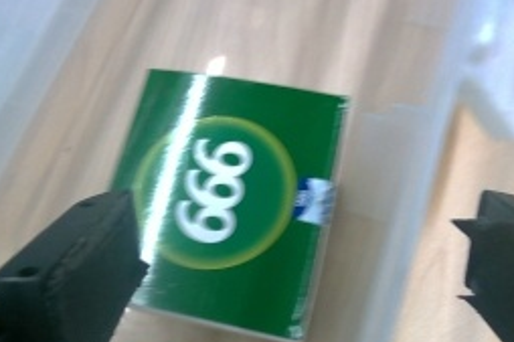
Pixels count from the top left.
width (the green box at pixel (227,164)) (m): 0.07
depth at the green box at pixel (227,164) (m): 0.15
